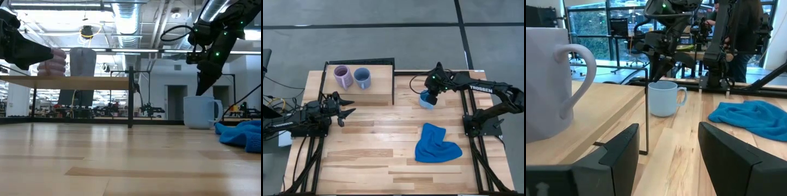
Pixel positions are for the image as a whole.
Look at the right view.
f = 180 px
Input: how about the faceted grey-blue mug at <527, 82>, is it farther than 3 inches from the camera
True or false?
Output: true
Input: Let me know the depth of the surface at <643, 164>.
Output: 13.5 inches
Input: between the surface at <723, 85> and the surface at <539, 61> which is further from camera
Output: the surface at <723, 85>
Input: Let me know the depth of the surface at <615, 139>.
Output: 3.1 inches
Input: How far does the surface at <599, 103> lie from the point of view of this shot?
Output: 9.7 inches
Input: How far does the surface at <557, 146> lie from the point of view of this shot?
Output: 6.0 inches
